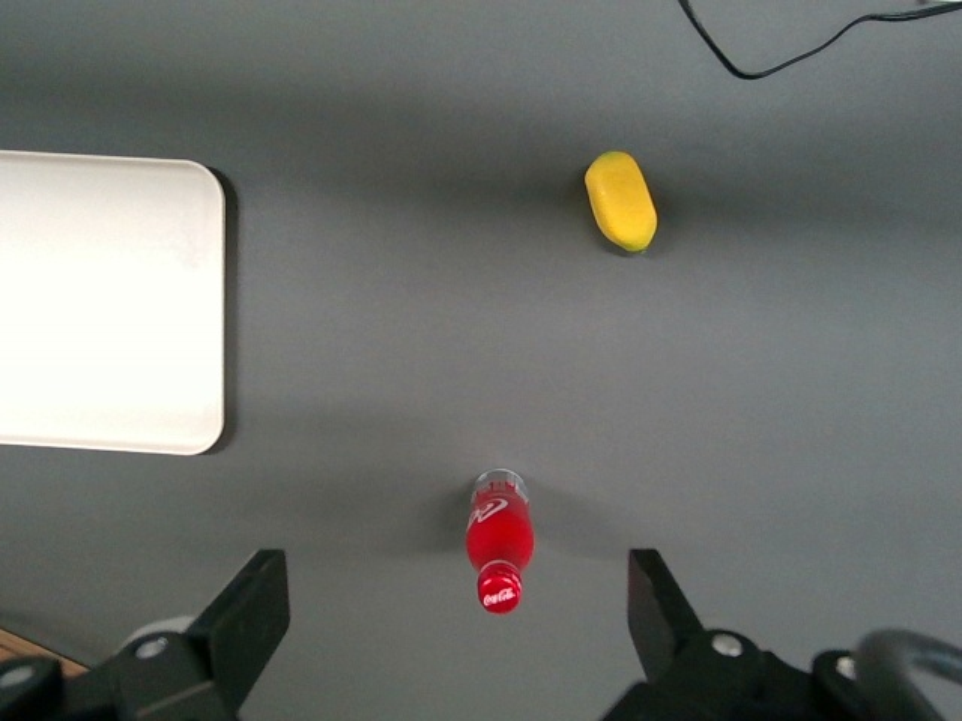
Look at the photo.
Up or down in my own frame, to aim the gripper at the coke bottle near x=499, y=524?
down
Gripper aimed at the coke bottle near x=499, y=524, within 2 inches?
no
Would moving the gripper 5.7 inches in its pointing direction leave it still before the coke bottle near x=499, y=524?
yes
